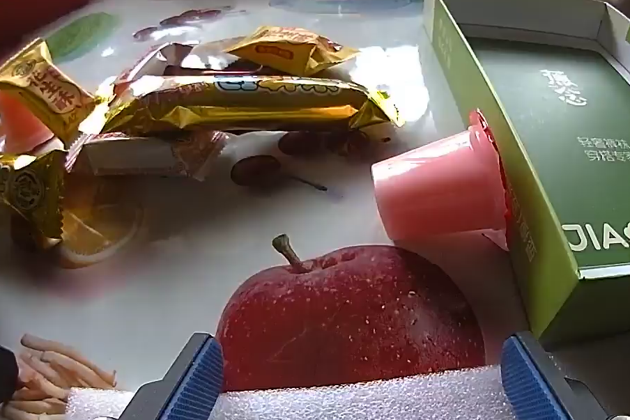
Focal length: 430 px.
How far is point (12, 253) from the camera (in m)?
0.14
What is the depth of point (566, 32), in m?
0.28
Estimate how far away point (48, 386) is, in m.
0.11
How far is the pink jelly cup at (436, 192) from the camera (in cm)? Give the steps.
Real size ≈ 4.2 cm
Endpoints: (378, 207), (504, 176)
Apparent size = sqrt((504 - 378)^2 + (207 - 176)^2) = 130 px
Distance = focal length * real size / apparent size = 430 * 4.2 / 130 = 13.9 cm
